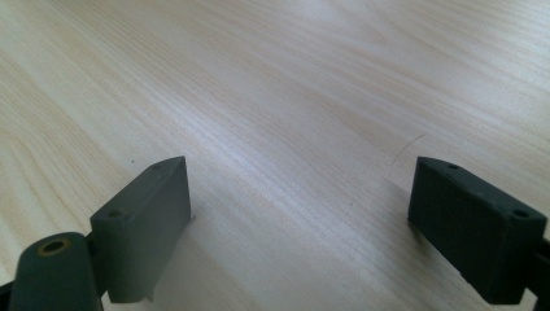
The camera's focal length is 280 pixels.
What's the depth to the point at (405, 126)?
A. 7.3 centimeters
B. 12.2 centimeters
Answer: B. 12.2 centimeters
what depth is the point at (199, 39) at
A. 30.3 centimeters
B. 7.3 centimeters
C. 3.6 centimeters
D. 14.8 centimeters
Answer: D. 14.8 centimeters
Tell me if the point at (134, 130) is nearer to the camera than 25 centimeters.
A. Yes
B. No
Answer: A. Yes
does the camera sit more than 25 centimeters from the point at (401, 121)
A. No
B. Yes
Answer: A. No
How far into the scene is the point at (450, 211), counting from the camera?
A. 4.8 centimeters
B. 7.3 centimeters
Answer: B. 7.3 centimeters
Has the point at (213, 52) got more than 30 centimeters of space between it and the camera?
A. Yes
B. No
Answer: B. No
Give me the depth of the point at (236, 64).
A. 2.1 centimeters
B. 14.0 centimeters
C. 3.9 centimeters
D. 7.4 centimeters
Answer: B. 14.0 centimeters
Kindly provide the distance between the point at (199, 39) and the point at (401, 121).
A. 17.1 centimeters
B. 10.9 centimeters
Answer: B. 10.9 centimeters
